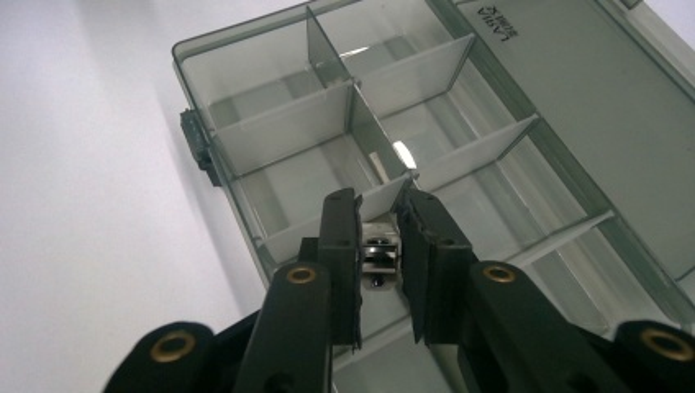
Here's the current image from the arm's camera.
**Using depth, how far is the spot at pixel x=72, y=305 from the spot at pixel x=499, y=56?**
approximately 0.255 meters

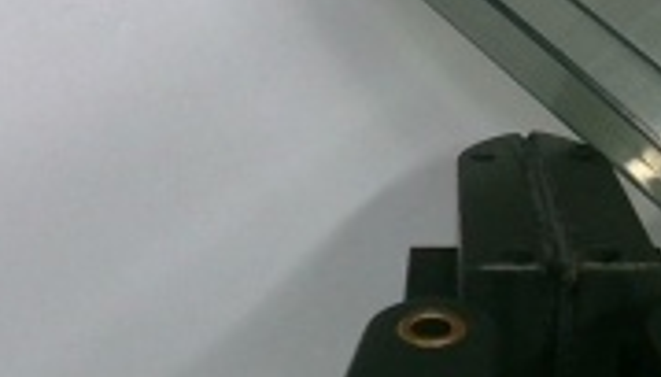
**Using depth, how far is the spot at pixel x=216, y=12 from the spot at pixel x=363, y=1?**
approximately 0.022 meters

